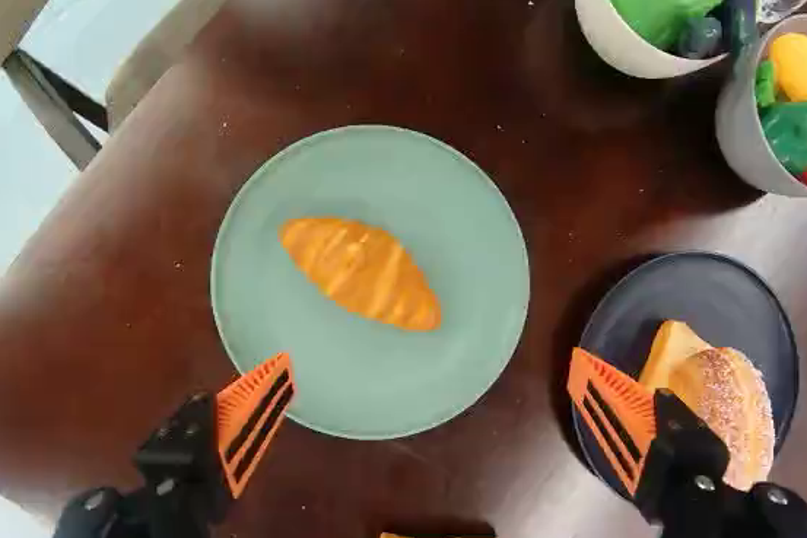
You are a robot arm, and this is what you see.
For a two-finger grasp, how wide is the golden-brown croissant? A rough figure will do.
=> Just about 3 inches.
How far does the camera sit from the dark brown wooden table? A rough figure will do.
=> Looks like 11 inches.
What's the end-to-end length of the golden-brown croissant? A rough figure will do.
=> It's about 5 inches long.
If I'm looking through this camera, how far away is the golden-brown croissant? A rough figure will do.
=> Roughly 10 inches.
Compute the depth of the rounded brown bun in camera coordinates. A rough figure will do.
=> That's 11 inches.
